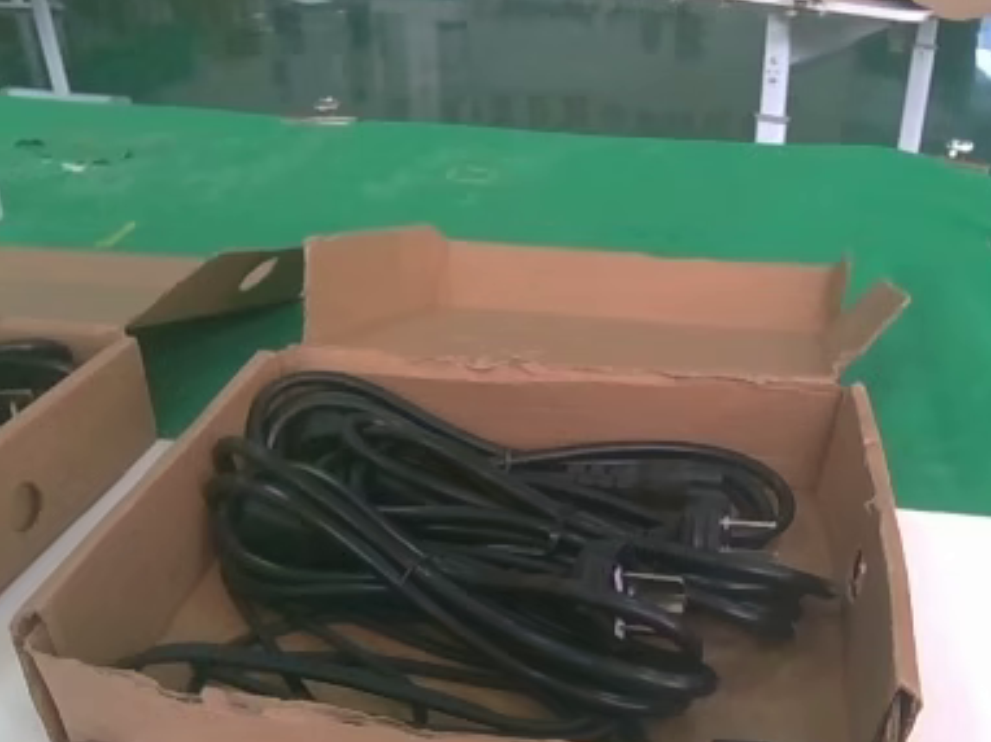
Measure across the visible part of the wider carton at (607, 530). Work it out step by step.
Real span ≈ 24.9 cm
Edges: (143, 482), (902, 562)
Span in the image = sqrt((902 - 143)^2 + (562 - 482)^2) = 763 px
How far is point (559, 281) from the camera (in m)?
0.601
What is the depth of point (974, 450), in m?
0.482
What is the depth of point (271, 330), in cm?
56.2
